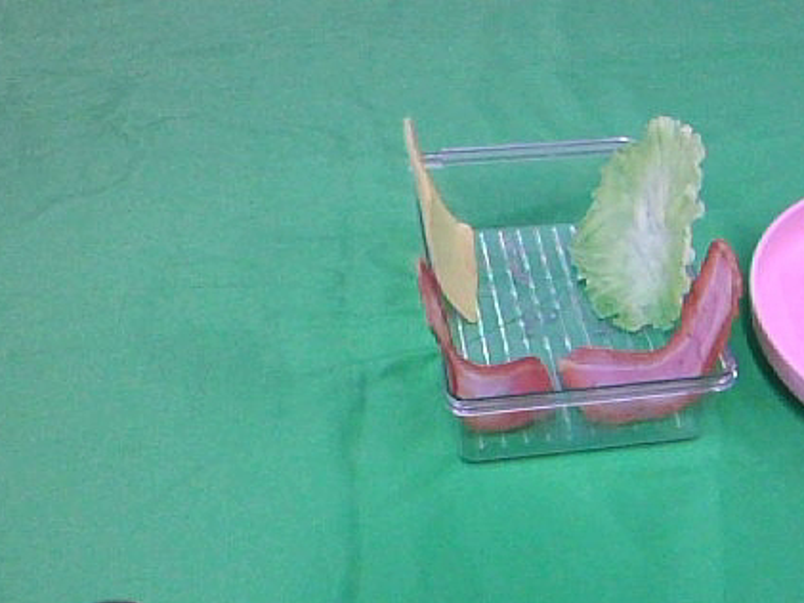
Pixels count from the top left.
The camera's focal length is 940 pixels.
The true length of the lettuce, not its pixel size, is 107 mm.
